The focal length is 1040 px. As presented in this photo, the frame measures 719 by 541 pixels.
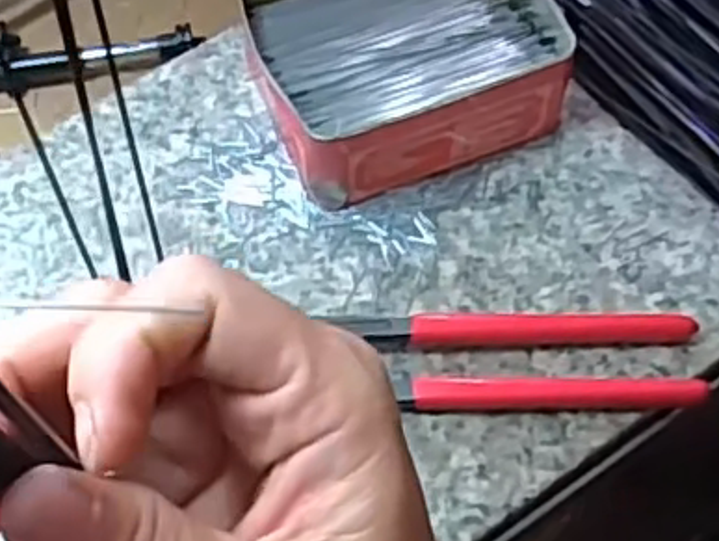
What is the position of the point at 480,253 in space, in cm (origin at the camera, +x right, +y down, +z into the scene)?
(4.9, -0.7, 43.2)

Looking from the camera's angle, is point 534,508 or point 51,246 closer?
point 534,508

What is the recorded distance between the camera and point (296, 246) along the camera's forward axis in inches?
17.10

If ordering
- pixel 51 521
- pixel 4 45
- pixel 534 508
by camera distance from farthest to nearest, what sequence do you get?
pixel 4 45 → pixel 534 508 → pixel 51 521

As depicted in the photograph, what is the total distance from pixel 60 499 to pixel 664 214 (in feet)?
1.084

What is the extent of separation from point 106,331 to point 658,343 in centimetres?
28.0

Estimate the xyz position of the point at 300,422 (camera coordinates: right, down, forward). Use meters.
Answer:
(-0.011, 0.028, 0.193)

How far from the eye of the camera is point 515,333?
1.346ft

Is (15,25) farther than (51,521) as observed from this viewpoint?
Yes

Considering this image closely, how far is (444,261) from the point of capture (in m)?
0.429

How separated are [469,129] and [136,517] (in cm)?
28.8

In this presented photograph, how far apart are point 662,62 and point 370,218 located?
15.8cm

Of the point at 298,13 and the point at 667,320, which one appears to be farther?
the point at 298,13

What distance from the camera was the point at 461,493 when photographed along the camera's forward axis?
381 mm

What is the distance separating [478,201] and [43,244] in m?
0.186

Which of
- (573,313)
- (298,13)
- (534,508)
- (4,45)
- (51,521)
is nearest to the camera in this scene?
(51,521)

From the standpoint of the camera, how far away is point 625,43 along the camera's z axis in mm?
491

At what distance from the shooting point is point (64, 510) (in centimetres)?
16.7

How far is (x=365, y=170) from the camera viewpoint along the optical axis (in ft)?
1.393

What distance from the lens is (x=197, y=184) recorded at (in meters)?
0.451

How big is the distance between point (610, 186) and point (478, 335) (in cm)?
9.2

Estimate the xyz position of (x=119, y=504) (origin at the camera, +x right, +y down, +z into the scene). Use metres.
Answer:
(-0.041, 0.040, 0.174)

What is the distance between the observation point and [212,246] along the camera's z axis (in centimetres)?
43.5
